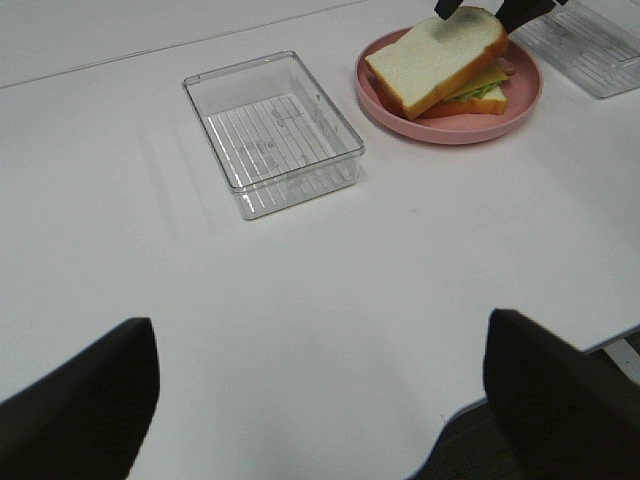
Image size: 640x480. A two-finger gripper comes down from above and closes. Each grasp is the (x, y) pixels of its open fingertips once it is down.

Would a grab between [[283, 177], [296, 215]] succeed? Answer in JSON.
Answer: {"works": true}

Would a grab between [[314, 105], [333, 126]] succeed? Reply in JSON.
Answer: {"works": false, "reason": "too_narrow"}

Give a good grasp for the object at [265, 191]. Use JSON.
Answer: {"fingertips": [[187, 131], [212, 126]]}

